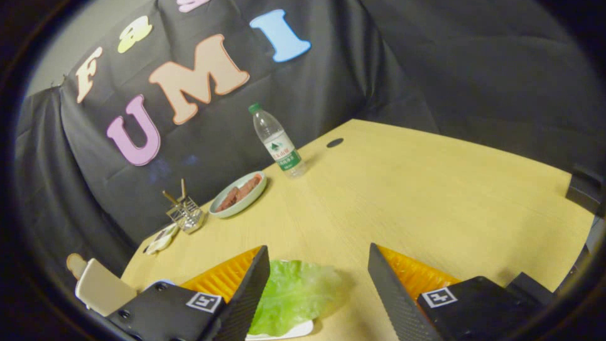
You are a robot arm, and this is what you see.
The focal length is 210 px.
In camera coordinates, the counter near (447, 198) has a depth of 225 millimeters.
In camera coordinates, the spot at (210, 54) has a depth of 698 millimeters.
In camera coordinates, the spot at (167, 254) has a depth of 504 millimeters.
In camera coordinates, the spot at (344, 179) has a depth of 427 millimeters.
